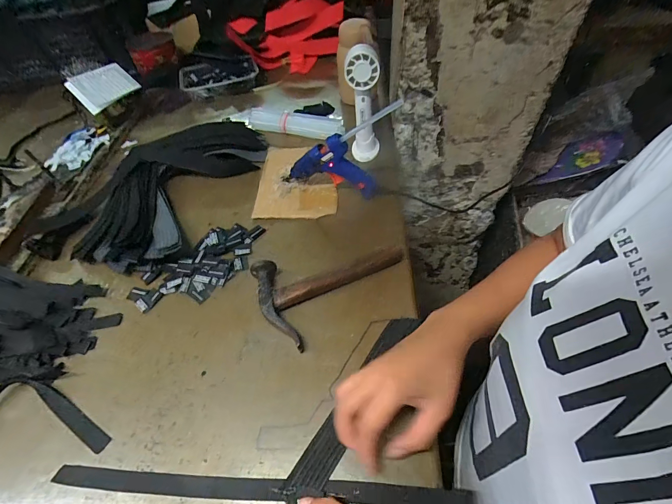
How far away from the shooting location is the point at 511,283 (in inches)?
13.92

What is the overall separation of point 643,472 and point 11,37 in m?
1.243

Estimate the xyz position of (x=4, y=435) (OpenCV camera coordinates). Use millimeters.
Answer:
(-341, 189, 346)

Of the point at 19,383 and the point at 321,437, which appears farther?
the point at 19,383

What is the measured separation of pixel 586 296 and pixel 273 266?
1.039 ft

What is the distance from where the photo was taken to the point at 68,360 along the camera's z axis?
394 millimetres

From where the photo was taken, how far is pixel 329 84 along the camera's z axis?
0.749 meters

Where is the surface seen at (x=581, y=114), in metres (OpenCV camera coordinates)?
(0.508, -0.284, 0.698)

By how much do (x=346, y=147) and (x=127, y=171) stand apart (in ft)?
1.210

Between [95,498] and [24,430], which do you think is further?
[24,430]

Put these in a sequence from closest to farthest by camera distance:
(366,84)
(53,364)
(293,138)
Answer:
1. (53,364)
2. (366,84)
3. (293,138)

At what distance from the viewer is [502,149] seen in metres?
0.548

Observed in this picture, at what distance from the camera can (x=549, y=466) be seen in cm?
20.3

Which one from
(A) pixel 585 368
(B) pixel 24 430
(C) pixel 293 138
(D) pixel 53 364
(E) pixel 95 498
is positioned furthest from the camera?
(C) pixel 293 138

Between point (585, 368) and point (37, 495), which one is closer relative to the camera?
point (585, 368)

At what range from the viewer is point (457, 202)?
64.7 cm

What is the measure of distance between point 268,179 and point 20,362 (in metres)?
0.394

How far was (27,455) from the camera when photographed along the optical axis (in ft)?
1.087

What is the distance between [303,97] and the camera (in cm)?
75.4

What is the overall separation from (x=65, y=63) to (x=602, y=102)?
4.031 ft

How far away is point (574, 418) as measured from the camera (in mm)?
200

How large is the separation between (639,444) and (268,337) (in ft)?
1.047

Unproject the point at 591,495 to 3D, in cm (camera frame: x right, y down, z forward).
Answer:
(13.6, 13.0, 18.0)
